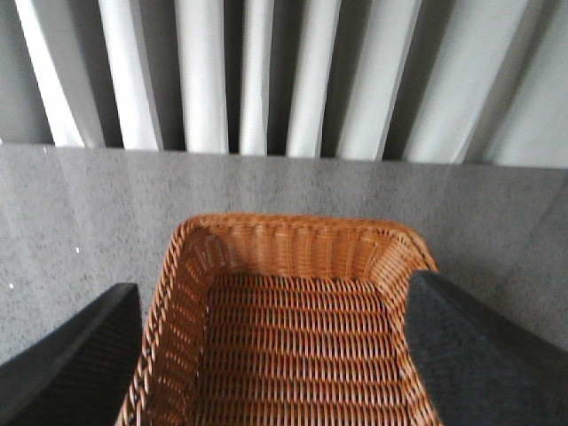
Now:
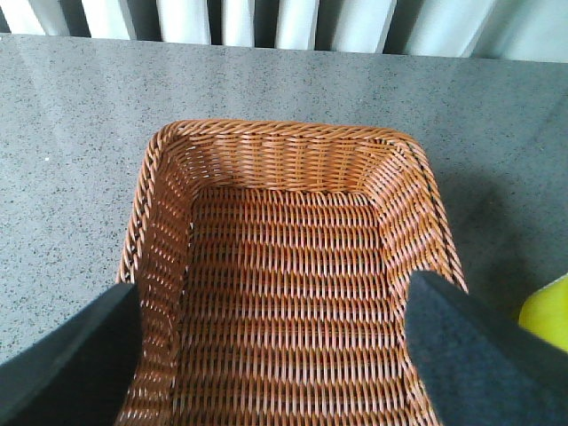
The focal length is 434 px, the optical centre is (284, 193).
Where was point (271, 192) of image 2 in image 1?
[282, 278]
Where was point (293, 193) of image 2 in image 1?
[303, 279]
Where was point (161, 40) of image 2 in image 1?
[185, 150]
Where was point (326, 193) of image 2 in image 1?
[334, 279]
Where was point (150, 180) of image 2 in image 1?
[173, 265]
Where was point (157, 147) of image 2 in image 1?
[180, 236]
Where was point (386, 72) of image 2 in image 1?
[386, 176]
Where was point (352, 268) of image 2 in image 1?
[363, 352]
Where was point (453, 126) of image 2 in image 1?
[452, 222]
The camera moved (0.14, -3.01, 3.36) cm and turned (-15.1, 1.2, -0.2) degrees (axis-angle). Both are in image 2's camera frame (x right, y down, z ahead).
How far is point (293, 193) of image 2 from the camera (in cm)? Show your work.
Match in image 1: (303, 279)
Lens distortion: small
With the camera's turn undone = (303, 279) rotated by (15.1, -1.2, 0.2) degrees = (294, 164)
Shift in y = 164 - 193 = -29 px
Pixels from centre = 164 - 193 = -29 px
Depth = (focal length * move down - pixels from centre * move ahead) / shift = (434 * (-3.01) - (-29) * 3.36) / (-29) = (-1306.34 - (-97.44)) / (-29) = -1208.9 / (-29) = 41.7 cm
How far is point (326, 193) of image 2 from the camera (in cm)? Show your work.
Match in image 1: (334, 279)
Lens distortion: small
With the camera's turn undone = (334, 279) rotated by (15.1, -1.2, 0.2) degrees = (324, 164)
Shift in y = 164 - 193 = -29 px
Pixels from centre = 164 - 193 = -29 px
Depth = (focal length * move down - pixels from centre * move ahead) / shift = (434 * (-3.01) - (-29) * 3.36) / (-29) = (-1306.34 - (-97.44)) / (-29) = -1208.9 / (-29) = 41.7 cm
